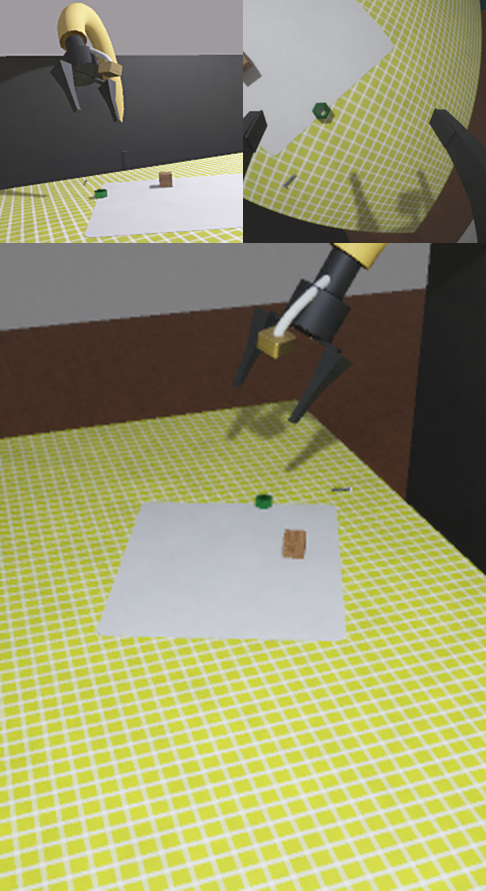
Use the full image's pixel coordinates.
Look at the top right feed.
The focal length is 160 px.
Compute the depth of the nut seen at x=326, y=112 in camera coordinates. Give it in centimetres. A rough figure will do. 24 centimetres
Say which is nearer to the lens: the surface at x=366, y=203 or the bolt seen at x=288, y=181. the bolt seen at x=288, y=181
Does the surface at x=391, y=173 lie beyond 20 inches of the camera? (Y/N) N
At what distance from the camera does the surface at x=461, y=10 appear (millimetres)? 402 millimetres
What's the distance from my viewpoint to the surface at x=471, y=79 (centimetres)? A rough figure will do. 43 centimetres
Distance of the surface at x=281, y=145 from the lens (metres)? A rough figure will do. 0.23 metres
